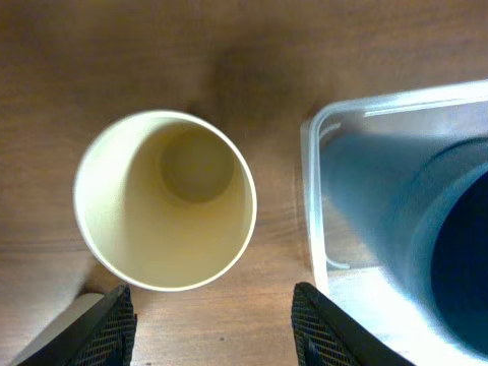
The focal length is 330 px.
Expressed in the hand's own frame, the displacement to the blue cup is 3.4 inches to the right, 0.5 inches up and 1.6 inches forward.
